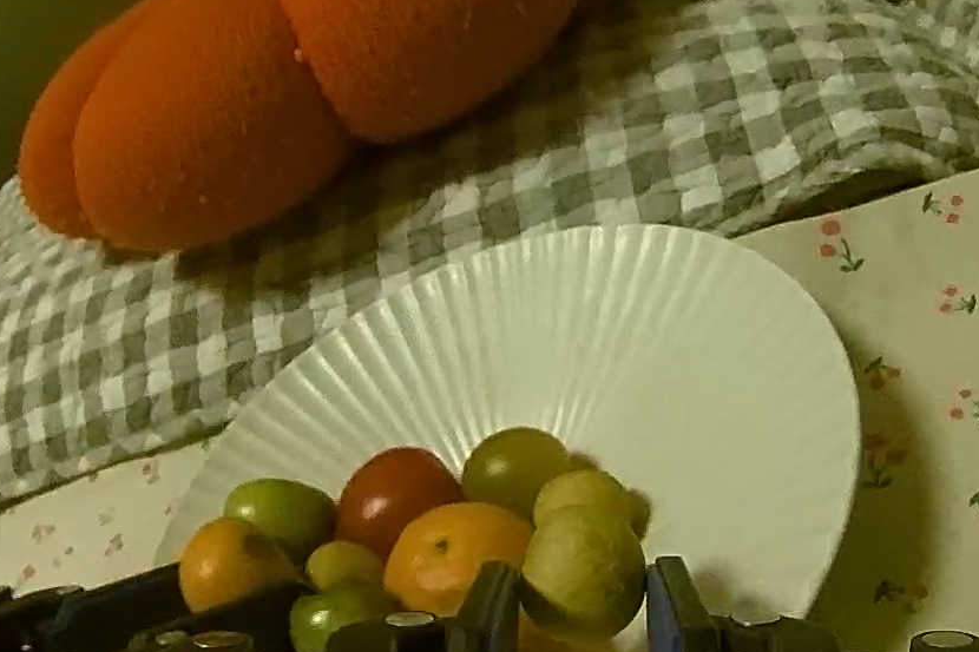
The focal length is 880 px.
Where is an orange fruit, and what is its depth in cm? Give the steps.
Location: (439, 557)
Opposite edges: (394, 594), (510, 512)
Span in pixels = √((510 - 394)² + (594 - 512)²) = 142 px
True span ≈ 3.6 cm
Depth = focal length · true span / span in pixels = 880 · 3.6 / 142 = 22.3 cm
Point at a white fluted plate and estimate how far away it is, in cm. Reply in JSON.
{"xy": [668, 355], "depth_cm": 25.9}
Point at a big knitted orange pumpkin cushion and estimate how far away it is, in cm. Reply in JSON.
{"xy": [373, 8], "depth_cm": 30.6}
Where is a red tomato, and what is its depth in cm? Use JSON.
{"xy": [399, 482], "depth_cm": 24.5}
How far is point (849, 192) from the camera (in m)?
0.285
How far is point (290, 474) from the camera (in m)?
0.283
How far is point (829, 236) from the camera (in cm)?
27.7
